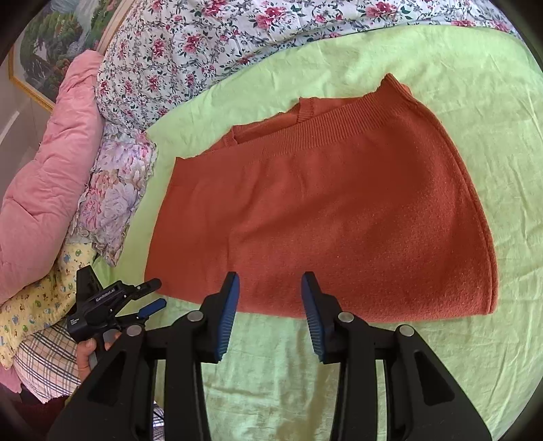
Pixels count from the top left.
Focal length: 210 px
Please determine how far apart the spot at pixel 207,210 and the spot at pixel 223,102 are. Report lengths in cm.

25.7 centimetres

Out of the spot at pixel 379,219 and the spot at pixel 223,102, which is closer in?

the spot at pixel 379,219

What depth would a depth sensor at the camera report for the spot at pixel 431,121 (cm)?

15.0 centimetres

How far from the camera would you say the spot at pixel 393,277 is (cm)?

15.8 centimetres

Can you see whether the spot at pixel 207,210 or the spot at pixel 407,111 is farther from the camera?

the spot at pixel 207,210

